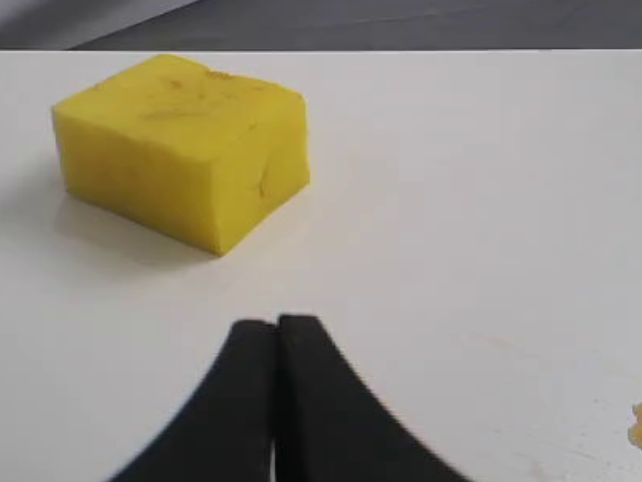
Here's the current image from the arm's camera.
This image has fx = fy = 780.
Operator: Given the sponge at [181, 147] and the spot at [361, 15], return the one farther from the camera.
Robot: the spot at [361, 15]
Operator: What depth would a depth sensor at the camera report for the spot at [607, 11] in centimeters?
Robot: 118.5 cm
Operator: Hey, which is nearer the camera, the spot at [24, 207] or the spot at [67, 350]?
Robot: the spot at [67, 350]
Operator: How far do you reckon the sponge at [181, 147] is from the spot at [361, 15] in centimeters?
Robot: 82.0 cm
